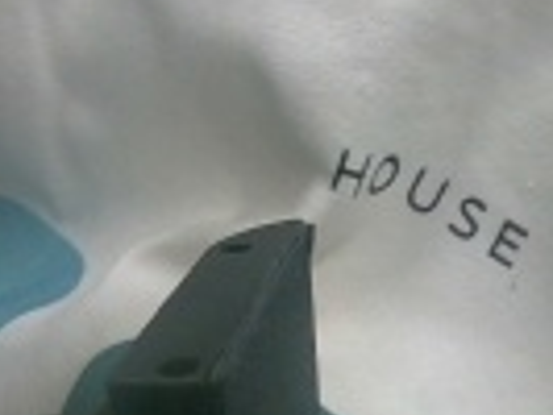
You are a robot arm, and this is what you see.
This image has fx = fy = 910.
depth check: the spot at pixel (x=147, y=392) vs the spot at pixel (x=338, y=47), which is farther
The spot at pixel (x=338, y=47).
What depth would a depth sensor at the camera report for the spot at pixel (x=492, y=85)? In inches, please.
7.0 inches.
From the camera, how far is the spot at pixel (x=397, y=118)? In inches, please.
7.2 inches.
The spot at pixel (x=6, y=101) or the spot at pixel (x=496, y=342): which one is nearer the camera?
The spot at pixel (x=496, y=342).
